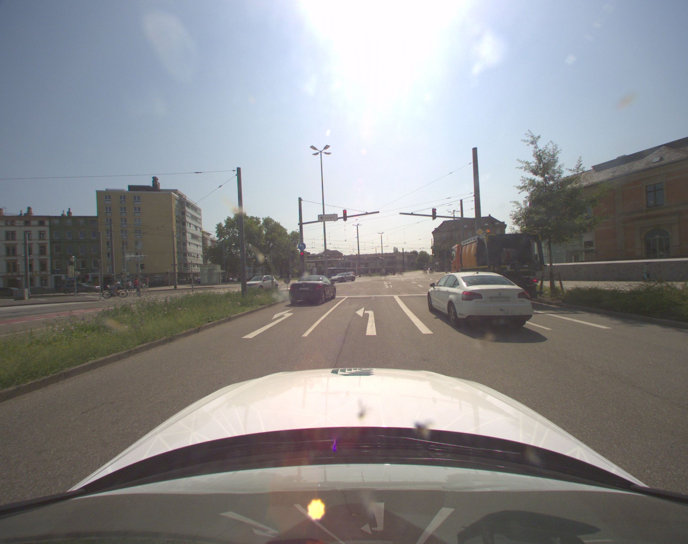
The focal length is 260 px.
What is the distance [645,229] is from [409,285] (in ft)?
88.6

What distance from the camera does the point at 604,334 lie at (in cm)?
570

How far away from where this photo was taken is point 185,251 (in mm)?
67713

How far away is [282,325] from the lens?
752 cm

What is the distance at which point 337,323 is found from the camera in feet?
24.8

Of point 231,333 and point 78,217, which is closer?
point 231,333

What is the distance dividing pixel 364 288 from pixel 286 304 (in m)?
11.8

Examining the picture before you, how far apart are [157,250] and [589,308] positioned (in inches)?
3014

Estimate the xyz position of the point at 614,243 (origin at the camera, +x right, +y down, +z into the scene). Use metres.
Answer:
(32.04, -3.26, 31.11)

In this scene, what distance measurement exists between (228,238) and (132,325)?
242 feet

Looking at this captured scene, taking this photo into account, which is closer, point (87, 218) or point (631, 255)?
point (631, 255)

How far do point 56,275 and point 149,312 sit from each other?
254 feet

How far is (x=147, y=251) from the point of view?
6191 cm

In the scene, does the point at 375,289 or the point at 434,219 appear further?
the point at 375,289

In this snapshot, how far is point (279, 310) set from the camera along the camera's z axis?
1047 cm

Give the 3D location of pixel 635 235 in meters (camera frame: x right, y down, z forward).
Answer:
(32.12, -3.84, 28.88)

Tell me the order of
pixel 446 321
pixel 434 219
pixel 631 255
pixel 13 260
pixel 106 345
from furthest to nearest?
1. pixel 13 260
2. pixel 631 255
3. pixel 434 219
4. pixel 446 321
5. pixel 106 345

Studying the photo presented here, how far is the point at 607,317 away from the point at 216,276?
194 feet

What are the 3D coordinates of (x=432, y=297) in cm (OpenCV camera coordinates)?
(305, 99, 941)

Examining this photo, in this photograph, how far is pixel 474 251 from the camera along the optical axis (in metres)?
12.1

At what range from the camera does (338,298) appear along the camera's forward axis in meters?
15.2

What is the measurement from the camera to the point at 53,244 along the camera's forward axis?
191 feet

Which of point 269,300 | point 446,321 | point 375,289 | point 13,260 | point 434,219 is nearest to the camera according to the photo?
point 446,321
